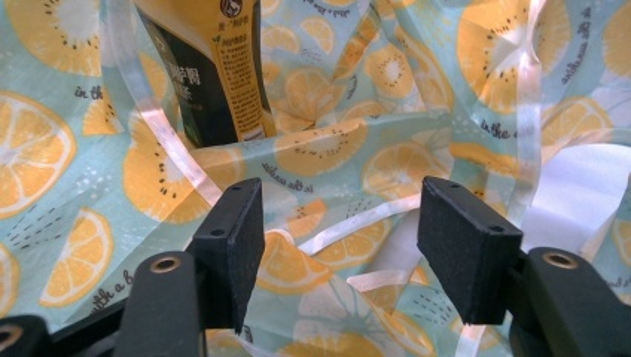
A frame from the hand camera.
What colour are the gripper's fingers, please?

Black

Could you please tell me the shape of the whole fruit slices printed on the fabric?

Roughly round

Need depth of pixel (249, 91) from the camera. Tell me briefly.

The distance from the camera to pixel (249, 91) is 184 millimetres.

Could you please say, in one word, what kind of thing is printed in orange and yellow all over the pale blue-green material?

Fruit

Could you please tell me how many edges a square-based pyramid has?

Eight edges

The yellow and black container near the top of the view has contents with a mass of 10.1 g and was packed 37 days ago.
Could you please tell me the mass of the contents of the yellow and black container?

The contents of the container have a mass of 10.1 g.

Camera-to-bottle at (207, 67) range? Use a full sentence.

In camera coordinates, the bottle at (207, 67) has a depth of 163 millimetres.

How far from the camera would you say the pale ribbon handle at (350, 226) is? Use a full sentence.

In camera coordinates, the pale ribbon handle at (350, 226) has a depth of 160 millimetres.

